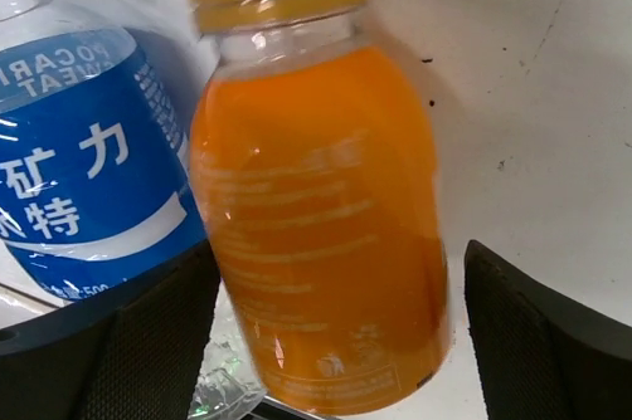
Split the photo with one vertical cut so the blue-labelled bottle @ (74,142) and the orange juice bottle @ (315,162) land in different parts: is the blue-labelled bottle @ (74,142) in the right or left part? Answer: Left
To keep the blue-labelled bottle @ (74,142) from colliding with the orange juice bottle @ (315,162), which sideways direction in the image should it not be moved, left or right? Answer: Right
